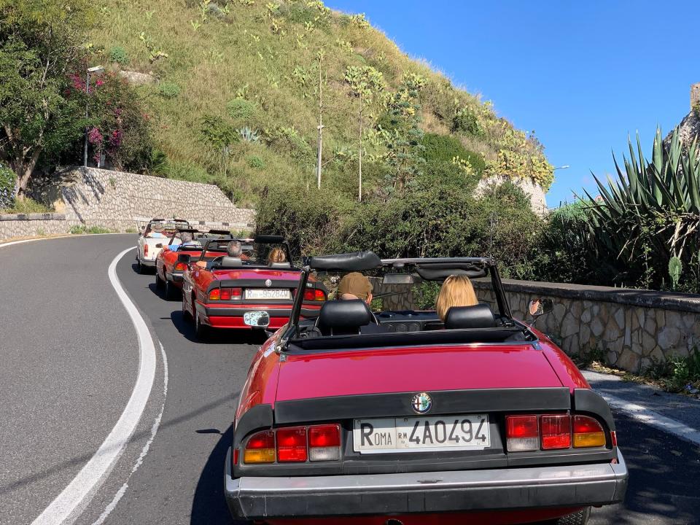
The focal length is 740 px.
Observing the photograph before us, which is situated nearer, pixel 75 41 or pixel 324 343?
pixel 324 343

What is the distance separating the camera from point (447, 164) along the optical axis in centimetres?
4275

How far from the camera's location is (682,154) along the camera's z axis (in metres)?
10.1

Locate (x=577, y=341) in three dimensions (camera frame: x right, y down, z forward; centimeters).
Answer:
(262, 91, 849)

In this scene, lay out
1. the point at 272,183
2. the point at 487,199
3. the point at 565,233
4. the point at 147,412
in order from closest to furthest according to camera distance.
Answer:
the point at 147,412 → the point at 565,233 → the point at 487,199 → the point at 272,183

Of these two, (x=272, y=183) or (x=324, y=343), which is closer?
(x=324, y=343)

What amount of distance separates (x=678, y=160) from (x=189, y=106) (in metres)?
52.2

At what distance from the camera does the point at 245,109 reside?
59812 mm

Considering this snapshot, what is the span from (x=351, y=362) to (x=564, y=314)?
6036mm

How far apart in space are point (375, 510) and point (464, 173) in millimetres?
41491

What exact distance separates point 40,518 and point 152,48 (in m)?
68.9

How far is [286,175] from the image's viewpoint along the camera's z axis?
50.2 metres

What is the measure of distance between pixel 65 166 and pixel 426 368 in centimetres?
4135

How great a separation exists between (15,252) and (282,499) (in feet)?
76.9

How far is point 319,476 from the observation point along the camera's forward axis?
2963 millimetres

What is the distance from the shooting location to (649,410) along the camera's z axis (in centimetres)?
609

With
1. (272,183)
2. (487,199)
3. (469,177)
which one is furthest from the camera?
(272,183)

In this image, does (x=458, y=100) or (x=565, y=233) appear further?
(x=458, y=100)

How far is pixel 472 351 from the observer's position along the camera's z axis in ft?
11.4

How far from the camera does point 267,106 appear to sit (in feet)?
204

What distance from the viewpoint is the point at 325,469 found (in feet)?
9.77

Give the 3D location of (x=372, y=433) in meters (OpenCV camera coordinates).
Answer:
(0.09, 0.70, 3.02)

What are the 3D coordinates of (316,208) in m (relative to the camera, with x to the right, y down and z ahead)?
(-0.87, -1.41, 19.41)
